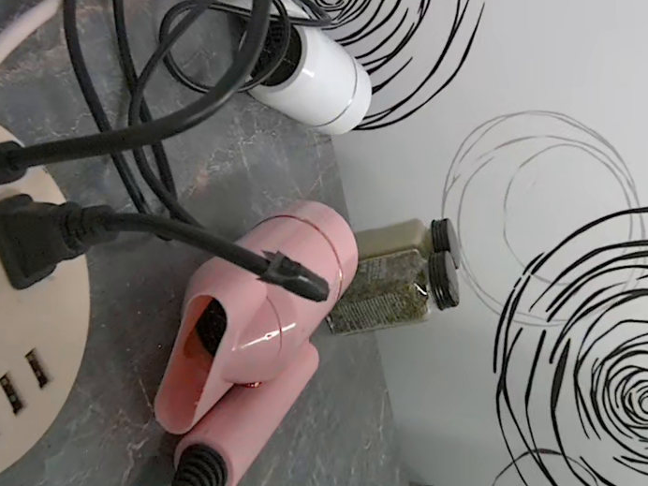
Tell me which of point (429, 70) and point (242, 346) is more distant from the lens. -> Point (429, 70)
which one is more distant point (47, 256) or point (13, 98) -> Point (13, 98)
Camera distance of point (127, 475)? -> Approx. 28.8 cm
